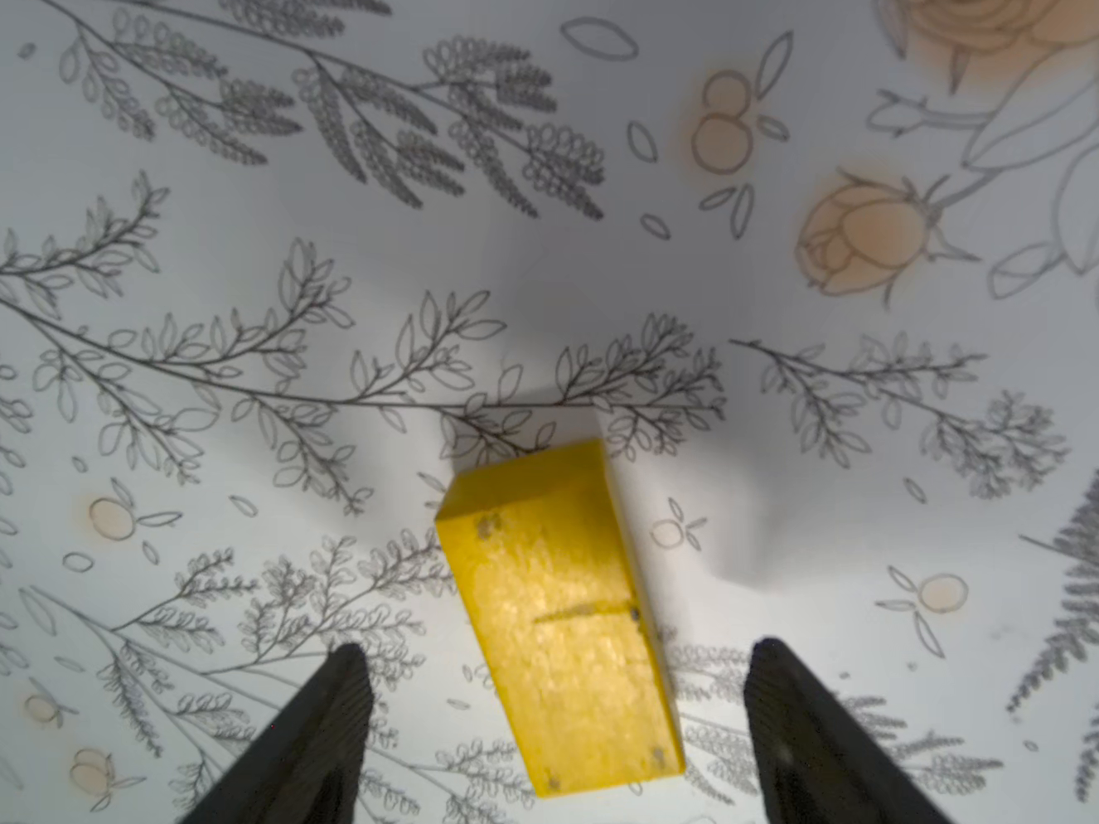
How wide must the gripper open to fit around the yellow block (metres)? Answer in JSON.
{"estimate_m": 0.030}
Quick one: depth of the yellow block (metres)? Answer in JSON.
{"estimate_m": 0.092}
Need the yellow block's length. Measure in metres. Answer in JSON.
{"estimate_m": 0.060}
